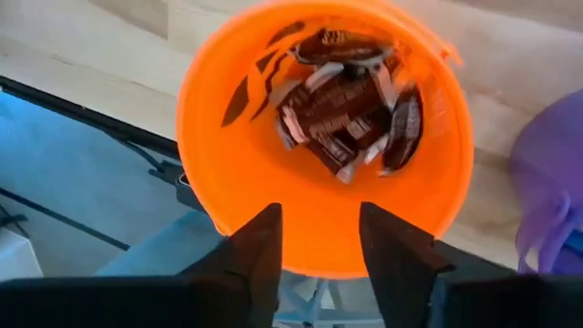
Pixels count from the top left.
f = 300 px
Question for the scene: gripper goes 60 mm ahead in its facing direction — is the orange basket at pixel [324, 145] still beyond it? yes
